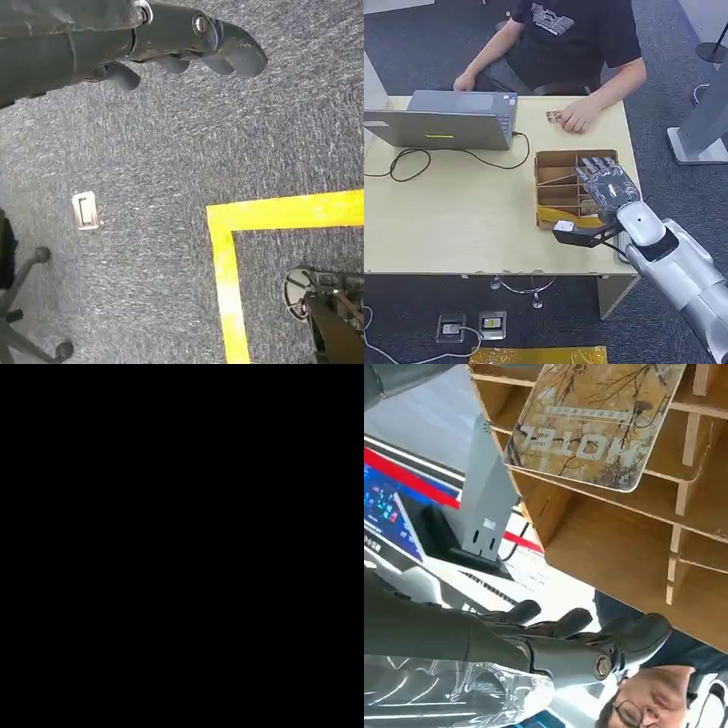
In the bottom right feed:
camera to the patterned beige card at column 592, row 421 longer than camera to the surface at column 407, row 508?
No.
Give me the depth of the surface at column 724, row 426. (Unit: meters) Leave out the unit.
0.136
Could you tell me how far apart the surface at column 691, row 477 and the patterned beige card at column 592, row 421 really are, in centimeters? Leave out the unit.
4.0
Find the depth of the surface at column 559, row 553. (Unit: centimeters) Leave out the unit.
24.1
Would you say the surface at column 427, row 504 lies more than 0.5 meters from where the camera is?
Yes.
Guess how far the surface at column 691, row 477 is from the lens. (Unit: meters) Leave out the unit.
0.114
